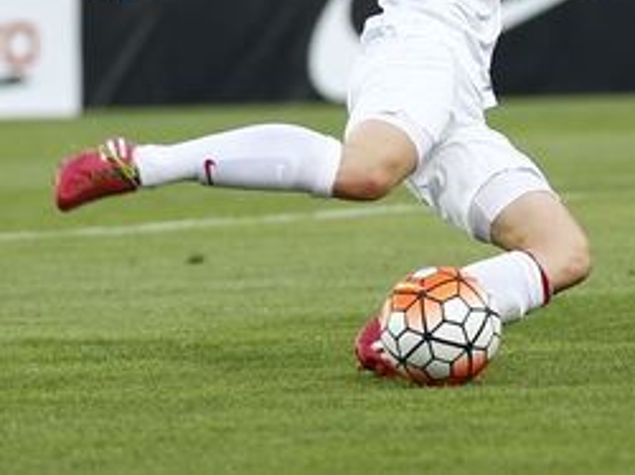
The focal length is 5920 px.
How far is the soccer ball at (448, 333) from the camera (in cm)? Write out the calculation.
Opposite edges: (379, 326), (502, 326)
Real size ~ 30.5 cm
Size in pixels = 502 - 379 = 123 px
Depth = focal length * real size / size in pixels = 5920 * 30.5 / 123 = 1468.0 cm
